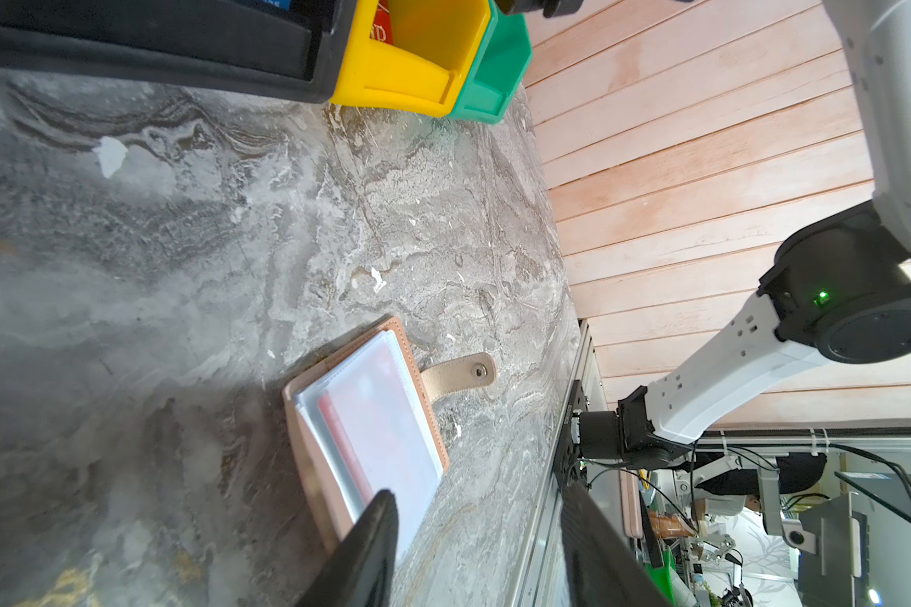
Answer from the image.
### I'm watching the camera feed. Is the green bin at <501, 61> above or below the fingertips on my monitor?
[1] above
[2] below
[1]

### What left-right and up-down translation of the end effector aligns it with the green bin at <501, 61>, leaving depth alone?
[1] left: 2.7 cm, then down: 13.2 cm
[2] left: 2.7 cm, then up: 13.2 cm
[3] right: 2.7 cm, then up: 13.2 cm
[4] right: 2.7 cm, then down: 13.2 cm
[3]

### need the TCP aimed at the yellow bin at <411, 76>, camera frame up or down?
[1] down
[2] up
[2]

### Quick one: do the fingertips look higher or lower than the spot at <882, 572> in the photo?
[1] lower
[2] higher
[2]

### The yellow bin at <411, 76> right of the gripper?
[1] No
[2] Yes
[1]

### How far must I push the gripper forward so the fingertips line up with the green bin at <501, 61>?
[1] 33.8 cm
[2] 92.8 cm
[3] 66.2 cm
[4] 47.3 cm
[1]

